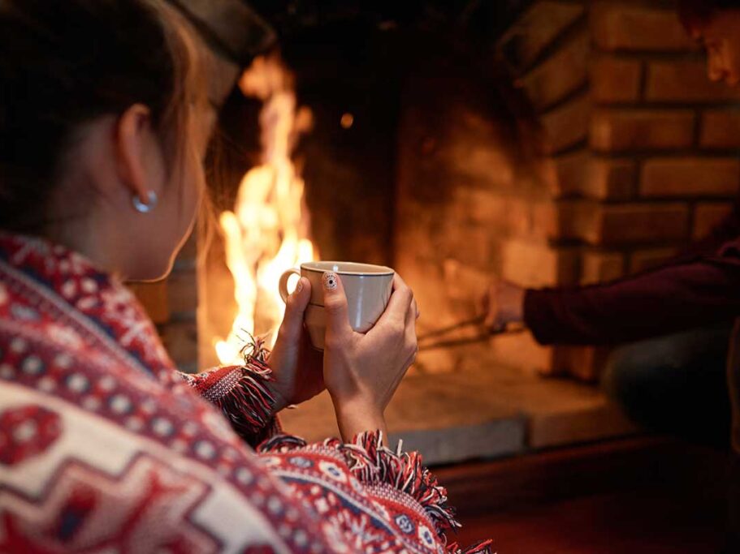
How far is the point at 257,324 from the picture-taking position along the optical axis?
5.37 ft

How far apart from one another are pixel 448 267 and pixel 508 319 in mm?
769

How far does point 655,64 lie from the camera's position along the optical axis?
159 cm

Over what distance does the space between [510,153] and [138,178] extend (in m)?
1.33

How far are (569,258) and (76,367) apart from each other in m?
1.36

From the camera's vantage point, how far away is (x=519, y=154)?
1.78 m

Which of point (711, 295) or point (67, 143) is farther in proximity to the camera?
point (711, 295)

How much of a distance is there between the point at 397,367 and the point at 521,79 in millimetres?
963

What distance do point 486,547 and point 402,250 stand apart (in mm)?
1447

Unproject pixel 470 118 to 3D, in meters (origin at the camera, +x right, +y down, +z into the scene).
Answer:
(0.24, -0.38, 1.89)

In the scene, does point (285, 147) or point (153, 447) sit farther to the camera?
point (285, 147)

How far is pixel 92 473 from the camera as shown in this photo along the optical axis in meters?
0.47

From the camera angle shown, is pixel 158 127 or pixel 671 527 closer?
pixel 158 127

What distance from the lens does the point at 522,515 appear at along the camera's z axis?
156cm

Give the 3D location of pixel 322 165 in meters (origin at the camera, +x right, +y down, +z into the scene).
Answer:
(-0.12, -0.27, 1.96)

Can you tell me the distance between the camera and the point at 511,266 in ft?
6.12

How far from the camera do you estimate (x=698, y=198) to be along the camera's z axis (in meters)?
1.69

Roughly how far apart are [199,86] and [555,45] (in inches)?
43.4

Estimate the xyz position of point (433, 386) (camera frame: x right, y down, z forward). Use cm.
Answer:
(14, 24, 176)

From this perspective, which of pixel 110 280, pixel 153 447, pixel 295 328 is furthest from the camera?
pixel 295 328

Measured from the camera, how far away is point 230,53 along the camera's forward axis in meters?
1.39

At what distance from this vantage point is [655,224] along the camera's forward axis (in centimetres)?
167

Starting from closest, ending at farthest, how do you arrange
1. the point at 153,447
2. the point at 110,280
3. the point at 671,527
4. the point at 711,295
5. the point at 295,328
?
the point at 153,447 → the point at 110,280 → the point at 295,328 → the point at 711,295 → the point at 671,527
